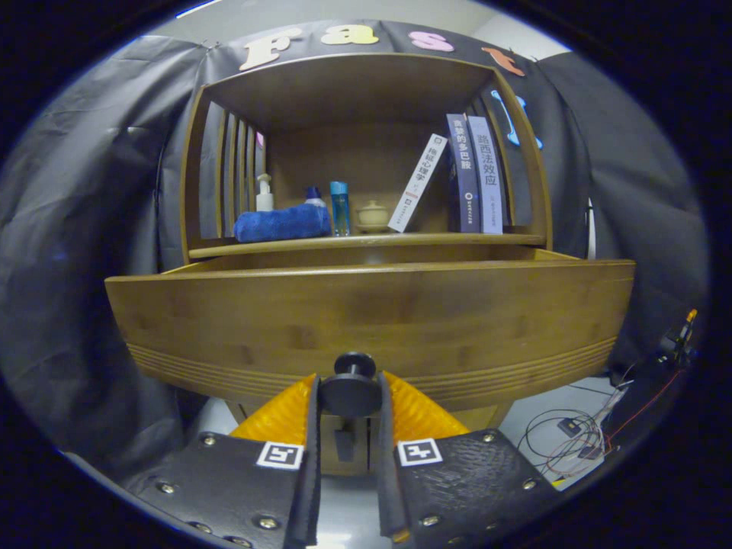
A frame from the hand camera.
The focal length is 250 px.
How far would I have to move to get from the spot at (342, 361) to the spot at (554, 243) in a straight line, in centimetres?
99.5 cm
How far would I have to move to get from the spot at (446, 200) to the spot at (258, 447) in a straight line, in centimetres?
72.3 cm
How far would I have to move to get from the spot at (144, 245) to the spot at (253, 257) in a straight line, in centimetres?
58.0 cm
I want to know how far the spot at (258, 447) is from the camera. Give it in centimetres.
5.9 cm
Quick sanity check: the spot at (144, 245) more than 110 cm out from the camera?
nope
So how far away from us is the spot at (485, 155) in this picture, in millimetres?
372 mm
